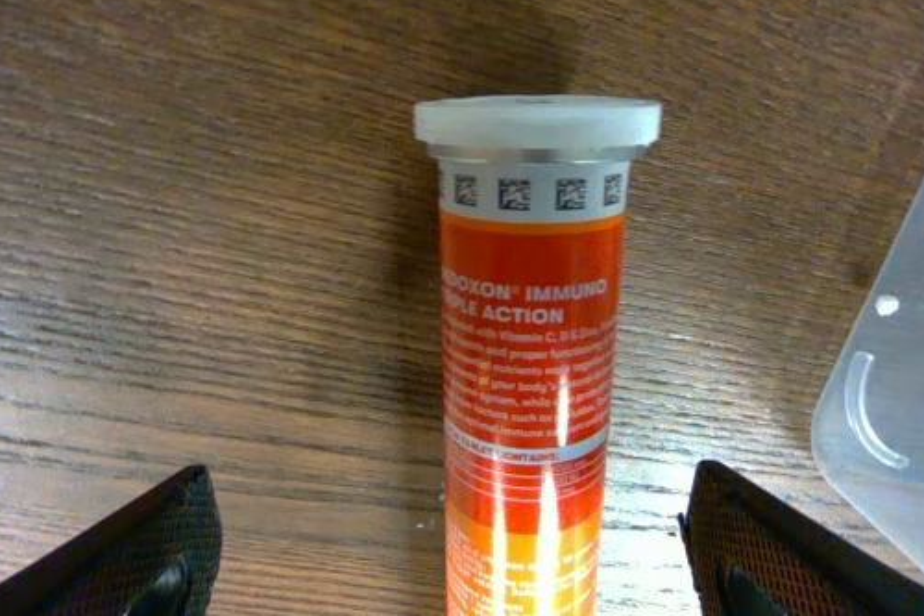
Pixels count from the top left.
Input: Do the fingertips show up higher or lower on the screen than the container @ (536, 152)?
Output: Lower
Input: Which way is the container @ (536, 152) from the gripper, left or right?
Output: Right
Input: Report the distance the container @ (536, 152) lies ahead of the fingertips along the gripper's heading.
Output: About 5 mm
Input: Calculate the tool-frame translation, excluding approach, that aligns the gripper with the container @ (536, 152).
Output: Right 11 mm and up 54 mm
